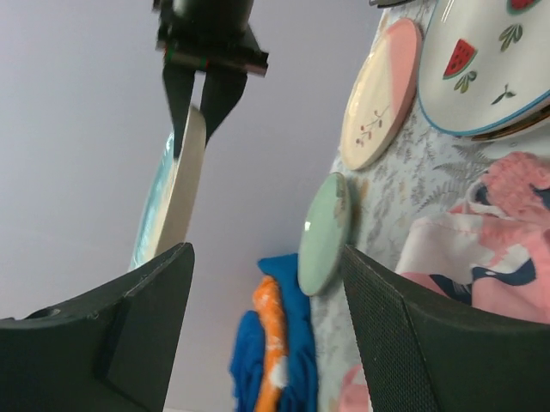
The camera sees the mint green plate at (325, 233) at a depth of 544 mm.
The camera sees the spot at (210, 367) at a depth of 804 mm.
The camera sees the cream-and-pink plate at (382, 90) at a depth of 458 mm.
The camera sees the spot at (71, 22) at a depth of 563 mm.
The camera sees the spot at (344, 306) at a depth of 433 mm.
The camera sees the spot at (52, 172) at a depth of 647 mm.
